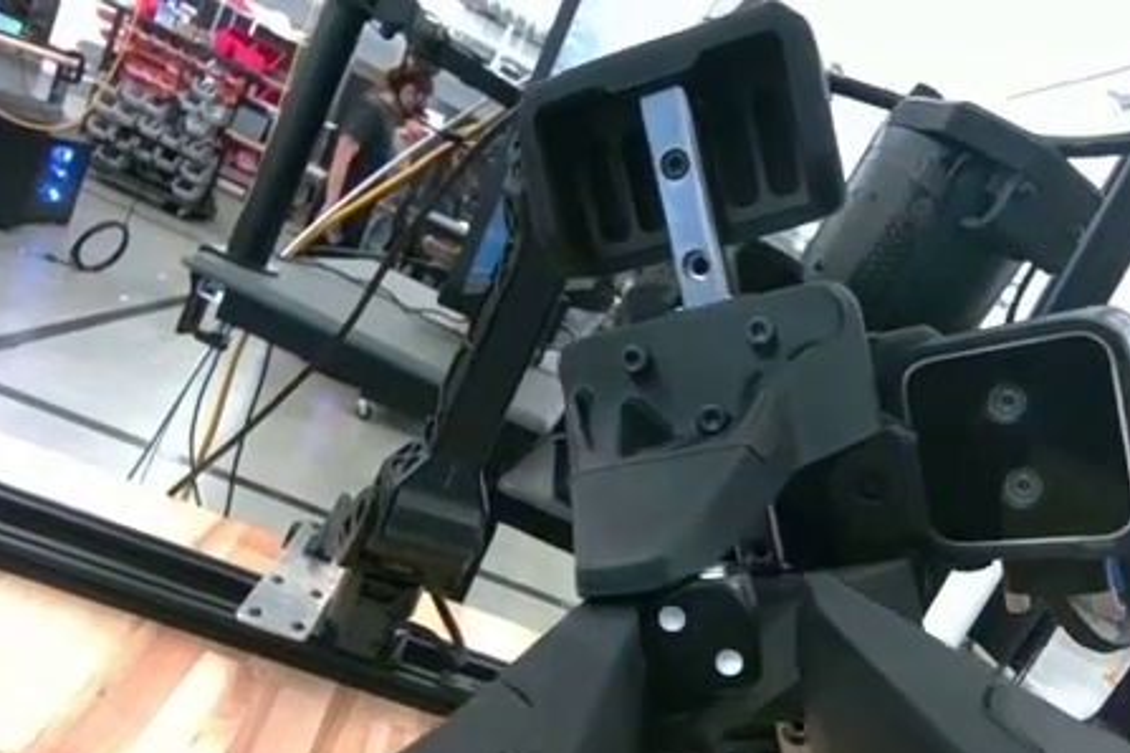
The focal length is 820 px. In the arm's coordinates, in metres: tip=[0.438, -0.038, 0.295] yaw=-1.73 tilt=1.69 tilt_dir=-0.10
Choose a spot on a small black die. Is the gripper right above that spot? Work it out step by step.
Small black die: at (701, 648)
Where the gripper would land: (725, 605)
Offset right in the image: about -0.003 m
Offset up in the image: about -0.014 m
Image right, in the arm's axes = (cos(yaw), sin(yaw)) = (cos(-1.73), sin(-1.73)) = (-0.159, -0.987)
Image up, in the arm's axes = (-sin(yaw), cos(yaw)) = (0.987, -0.159)
Move = offset right * image right + offset up * image up = -0.003 * (-0.159, -0.987) + (-0.014) * (0.987, -0.159) = (-0.013, 0.005) m
Goal = tip + move = (0.438, -0.038) + (-0.013, 0.005) = (0.425, -0.033) m
Length of the move = sqrt((-0.013)^2 + 0.005^2) = 0.014 m
Lined up (within 0.02 m)? 0.014 < 0.02, so yes
